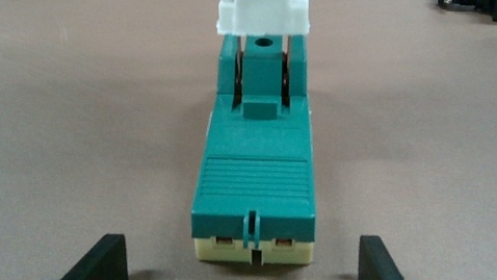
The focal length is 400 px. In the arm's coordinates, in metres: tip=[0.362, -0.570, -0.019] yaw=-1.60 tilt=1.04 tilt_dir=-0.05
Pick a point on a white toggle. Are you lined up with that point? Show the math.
White toggle: at (262, 4)
Where the gripper would land if lowered straight down: (243, 260)
Offset right in the image ≈ 0.009 m
Offset up in the image ≈ 0.074 m
Image right, in the arm's axes = (cos(yaw), sin(yaw)) = (cos(-1.60), sin(-1.60)) = (-0.029, -1.000)
Image up, in the arm's axes = (-sin(yaw), cos(yaw)) = (1.000, -0.029)
Move = offset right × image right + offset up × image up = 0.009 × (-0.029, -1.000) + 0.074 × (1.000, -0.029) = (0.074, -0.011) m
Target = tip + move = (0.362, -0.570) + (0.074, -0.011) = (0.436, -0.581) m
Distance to move = √(0.074² + (-0.011)²) = 0.075 m
Lined up (within 0.02 m)? 0.075 ≥ 0.02, so no
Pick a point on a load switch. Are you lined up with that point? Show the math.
Load switch: at (252, 164)
Where the gripper would land if lowered straight down: (243, 260)
Offset right in the image ≈ 0.005 m
Offset up in the image ≈ 0.016 m
Image right, in the arm's axes = (cos(yaw), sin(yaw)) = (cos(-1.60), sin(-1.60)) = (-0.029, -1.000)
Image up, in the arm's axes = (-sin(yaw), cos(yaw)) = (1.000, -0.029)
Move = offset right × image right + offset up × image up = 0.005 × (-0.029, -1.000) + 0.016 × (1.000, -0.029) = (0.016, -0.005) m
Target = tip + move = (0.362, -0.570) + (0.016, -0.005) = (0.378, -0.575) m
Distance to move = √(0.016² + (-0.005)²) = 0.017 m
Lined up (within 0.02 m)? 0.017 < 0.02, so yes
